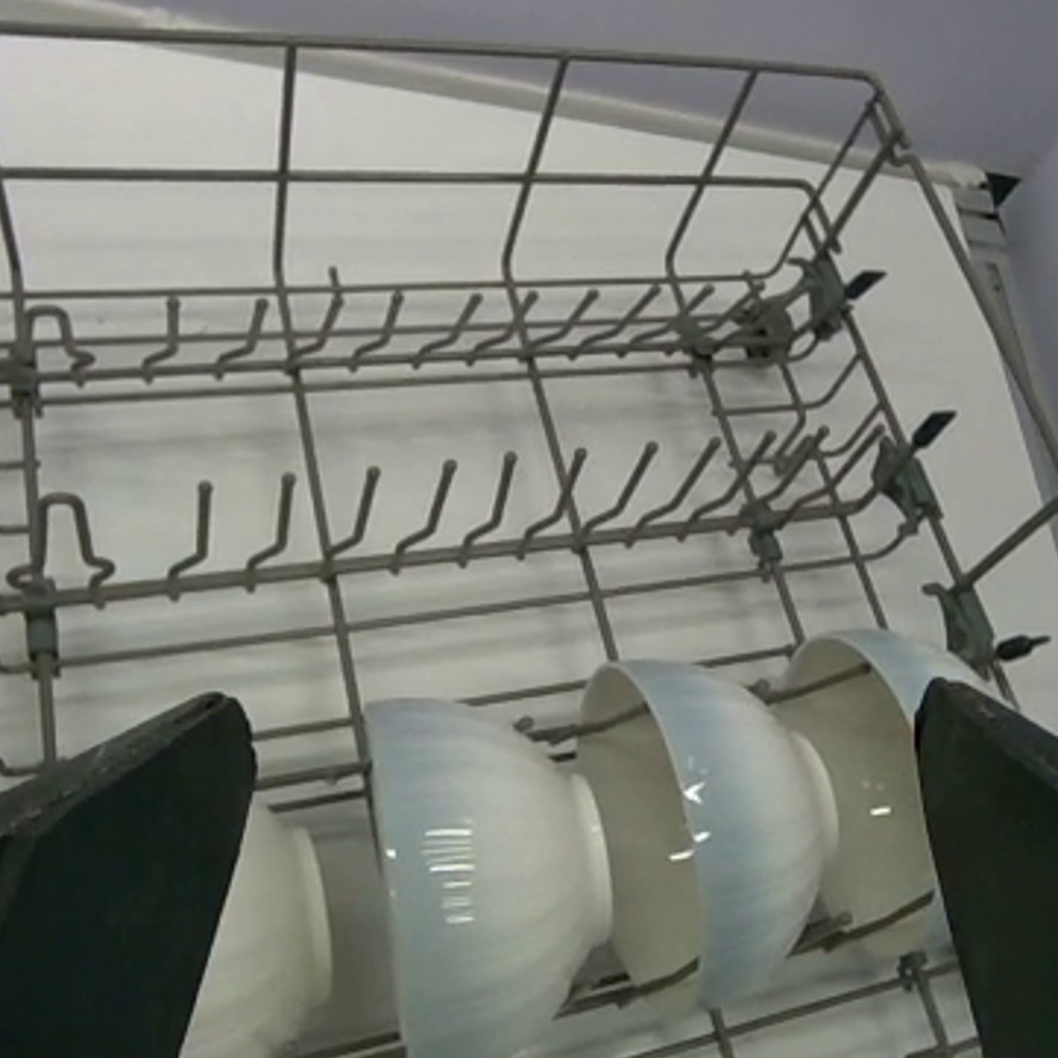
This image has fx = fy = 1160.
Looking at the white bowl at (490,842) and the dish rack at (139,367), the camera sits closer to the white bowl.
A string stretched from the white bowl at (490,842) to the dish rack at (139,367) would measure 0.306 m.
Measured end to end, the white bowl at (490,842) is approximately 0.095 m.
